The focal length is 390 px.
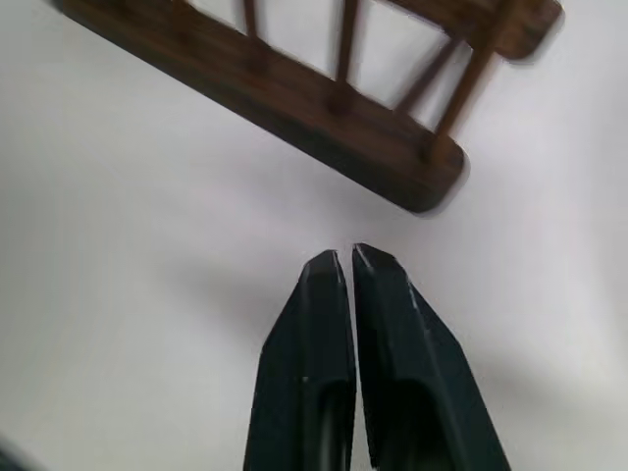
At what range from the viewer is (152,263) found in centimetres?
13.6

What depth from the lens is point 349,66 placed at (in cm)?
12.5

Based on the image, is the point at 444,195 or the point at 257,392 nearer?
the point at 257,392

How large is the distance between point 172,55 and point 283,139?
2.41 inches

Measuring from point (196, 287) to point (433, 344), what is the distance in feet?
0.296

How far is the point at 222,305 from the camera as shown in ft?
0.424

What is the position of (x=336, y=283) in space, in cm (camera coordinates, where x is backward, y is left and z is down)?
(-7.6, -0.5, 1.0)

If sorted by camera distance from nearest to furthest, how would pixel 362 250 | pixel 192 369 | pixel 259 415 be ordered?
pixel 259 415 < pixel 362 250 < pixel 192 369

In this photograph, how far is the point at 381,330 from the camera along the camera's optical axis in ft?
0.213

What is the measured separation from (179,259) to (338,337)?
0.088m

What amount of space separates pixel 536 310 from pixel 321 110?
10.5 centimetres

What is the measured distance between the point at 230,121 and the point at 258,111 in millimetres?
13

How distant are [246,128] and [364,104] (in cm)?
4.7

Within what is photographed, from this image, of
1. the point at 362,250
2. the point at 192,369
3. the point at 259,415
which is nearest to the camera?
the point at 259,415

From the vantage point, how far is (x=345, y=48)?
11.8cm

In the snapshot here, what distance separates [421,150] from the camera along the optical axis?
139 millimetres

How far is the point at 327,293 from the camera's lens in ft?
0.240

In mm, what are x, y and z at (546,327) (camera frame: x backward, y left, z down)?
(-127, -79, 31)

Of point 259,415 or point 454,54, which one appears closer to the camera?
point 259,415

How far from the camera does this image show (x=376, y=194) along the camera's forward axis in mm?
144

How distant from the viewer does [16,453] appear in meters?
0.114

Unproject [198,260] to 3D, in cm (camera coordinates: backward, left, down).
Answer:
(-13.5, 3.8, 0.9)

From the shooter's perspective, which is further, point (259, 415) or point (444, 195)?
point (444, 195)
